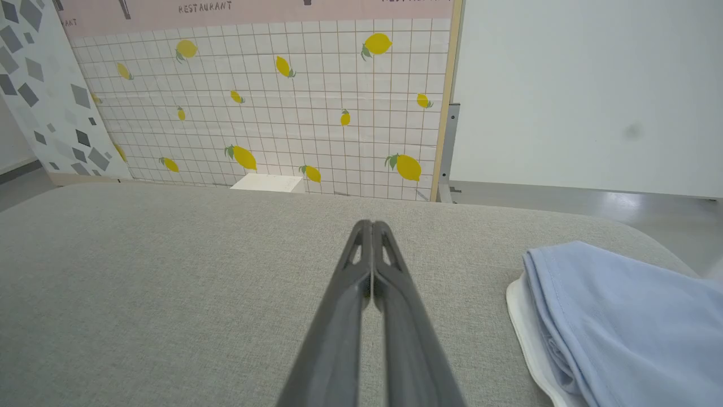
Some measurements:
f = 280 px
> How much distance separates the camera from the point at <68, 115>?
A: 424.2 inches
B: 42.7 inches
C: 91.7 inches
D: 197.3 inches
B
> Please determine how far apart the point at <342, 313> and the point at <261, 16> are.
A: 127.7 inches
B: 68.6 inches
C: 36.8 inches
C
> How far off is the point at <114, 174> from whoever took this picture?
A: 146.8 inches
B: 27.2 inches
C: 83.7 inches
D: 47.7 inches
D
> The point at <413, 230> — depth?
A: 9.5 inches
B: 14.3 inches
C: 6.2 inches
B
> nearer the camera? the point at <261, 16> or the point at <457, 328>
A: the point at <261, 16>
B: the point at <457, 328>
B
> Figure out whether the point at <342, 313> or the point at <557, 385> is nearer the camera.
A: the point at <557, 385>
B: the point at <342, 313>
B
